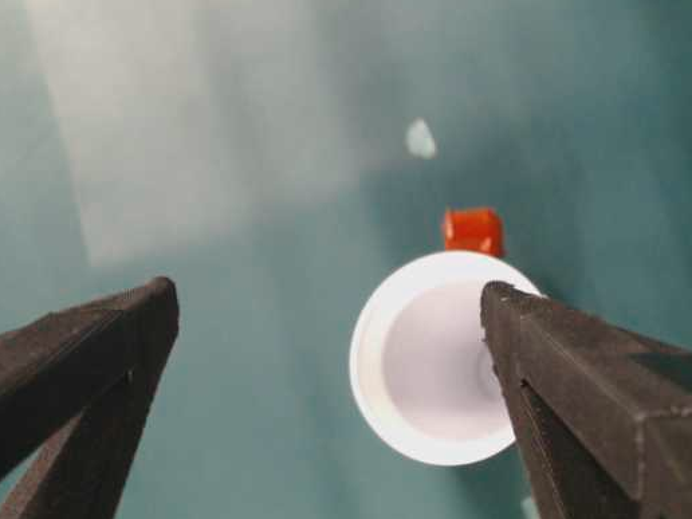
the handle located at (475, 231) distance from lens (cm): 34.1
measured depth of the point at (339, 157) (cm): 42.2
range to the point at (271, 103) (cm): 43.3
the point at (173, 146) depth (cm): 44.1
